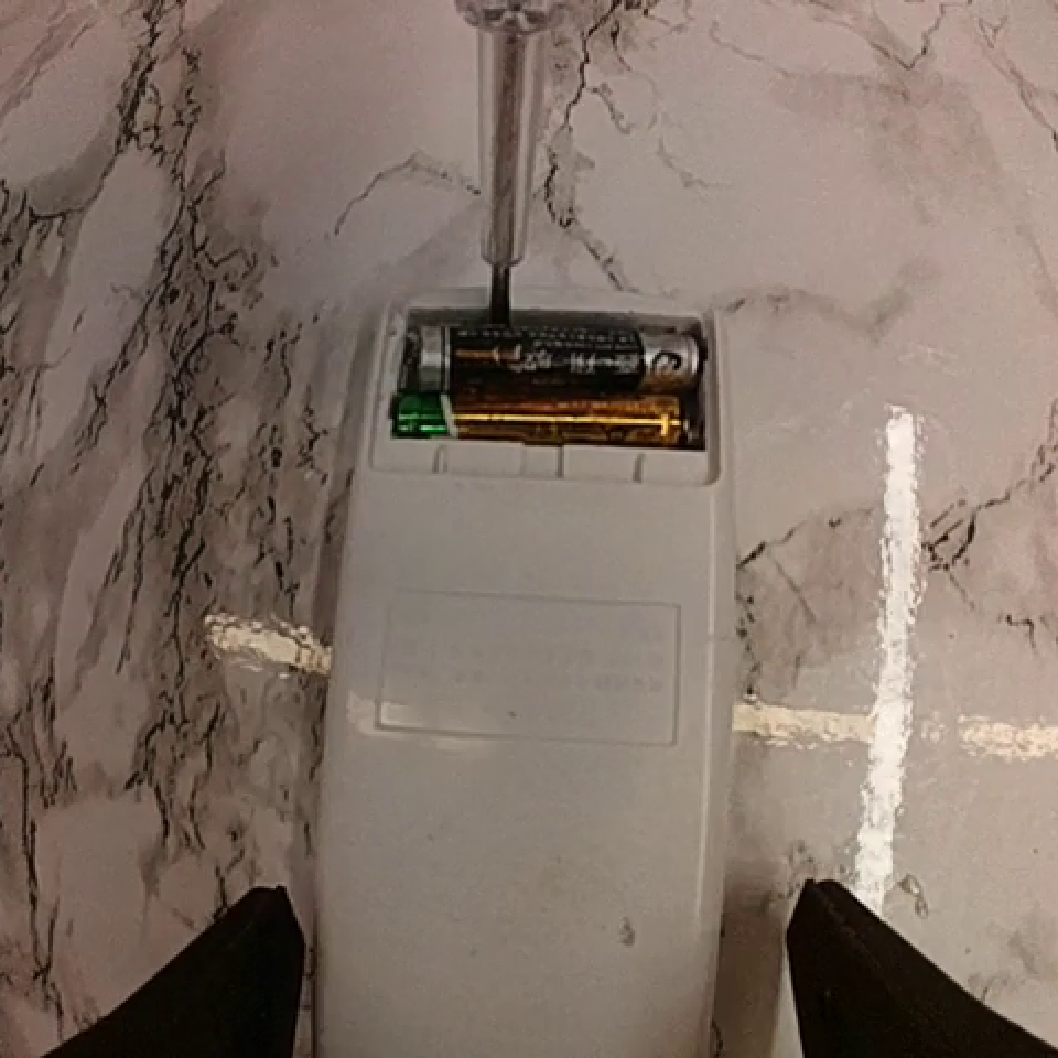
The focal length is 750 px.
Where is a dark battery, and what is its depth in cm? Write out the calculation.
Location: (466, 358)
Edges: (417, 356), (699, 360)
Span in the image = √((699 - 417)² + (360 - 356)²) = 282 px
True span ≈ 4.2 cm
Distance from the camera = focal length · true span / span in the image = 750 · 4.2 / 282 = 11.2 cm
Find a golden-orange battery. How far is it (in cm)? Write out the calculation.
Location: (470, 417)
Edges: (395, 419), (684, 422)
Span in the image = √((684 - 395)² + (422 - 419)²) = 289 px
True span ≈ 4.2 cm
Distance from the camera = focal length · true span / span in the image = 750 · 4.2 / 289 = 10.9 cm
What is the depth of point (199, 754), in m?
0.11
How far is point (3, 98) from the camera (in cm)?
15.1
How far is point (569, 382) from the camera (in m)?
0.11
